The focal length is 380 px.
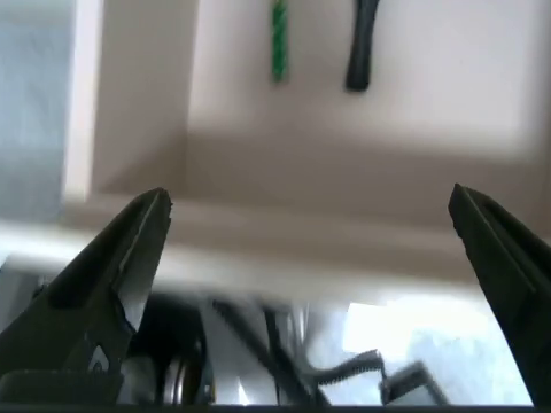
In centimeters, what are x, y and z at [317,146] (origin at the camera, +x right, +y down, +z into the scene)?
(3.9, -5.7, 35.1)

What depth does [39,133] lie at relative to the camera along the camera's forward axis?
876 mm

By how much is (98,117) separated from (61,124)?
73.8 cm

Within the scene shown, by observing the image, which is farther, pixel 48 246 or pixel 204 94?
pixel 204 94

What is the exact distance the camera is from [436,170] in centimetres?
33.5

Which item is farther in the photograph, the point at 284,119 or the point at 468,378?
the point at 468,378

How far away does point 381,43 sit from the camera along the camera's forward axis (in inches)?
13.28

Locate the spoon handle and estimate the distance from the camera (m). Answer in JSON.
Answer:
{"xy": [362, 46], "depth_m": 0.335}

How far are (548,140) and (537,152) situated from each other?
1.3cm

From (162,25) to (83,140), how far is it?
5.00 inches

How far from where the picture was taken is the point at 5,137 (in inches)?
35.22

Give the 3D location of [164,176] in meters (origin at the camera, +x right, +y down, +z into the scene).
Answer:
(-0.096, -0.027, 0.331)

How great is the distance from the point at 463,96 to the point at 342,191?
13.5cm

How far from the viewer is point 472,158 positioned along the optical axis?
0.33 metres

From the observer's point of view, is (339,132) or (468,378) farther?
(468,378)

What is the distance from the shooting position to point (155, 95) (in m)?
0.30

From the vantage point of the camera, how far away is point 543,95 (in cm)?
31.7

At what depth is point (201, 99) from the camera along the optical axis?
0.36 metres
